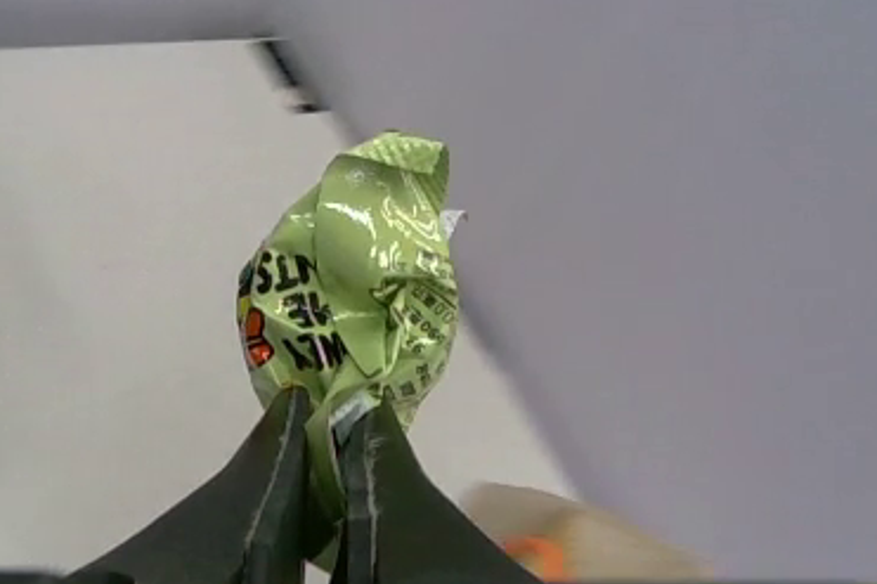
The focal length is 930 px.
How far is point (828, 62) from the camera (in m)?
0.552
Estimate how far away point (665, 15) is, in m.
0.633
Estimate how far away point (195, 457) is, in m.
0.668
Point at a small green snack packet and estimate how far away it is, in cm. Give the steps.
Position in the image: (351, 284)
Edges: (257, 250), (436, 378)
Size in pixels = sqrt((436 - 257)^2 + (378 - 250)^2) = 220 px
Actual size ≈ 3.5 cm
Distance from the camera = focal length * actual size / size in pixels = 930 * 3.5 / 220 = 14.8 cm
